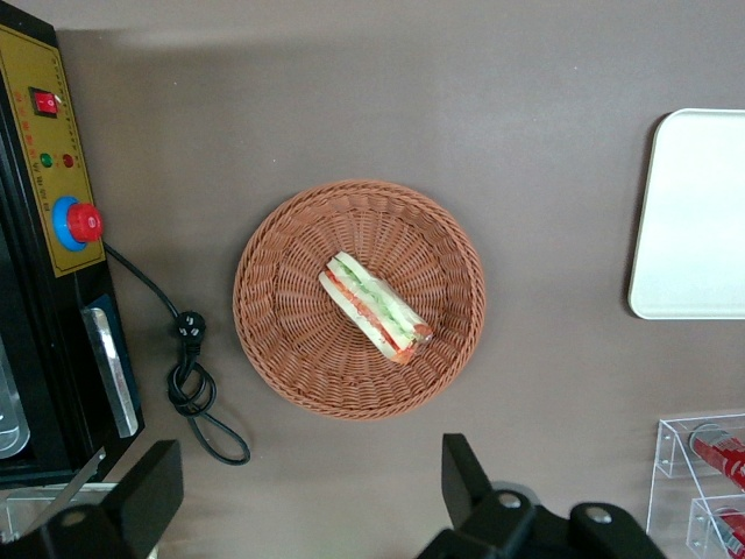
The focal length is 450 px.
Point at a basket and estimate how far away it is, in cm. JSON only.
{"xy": [281, 351], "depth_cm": 56.3}
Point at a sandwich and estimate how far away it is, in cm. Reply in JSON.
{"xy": [373, 308], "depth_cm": 48.5}
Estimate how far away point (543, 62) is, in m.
0.52
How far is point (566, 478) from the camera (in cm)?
66.2
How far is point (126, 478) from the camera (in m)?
0.12
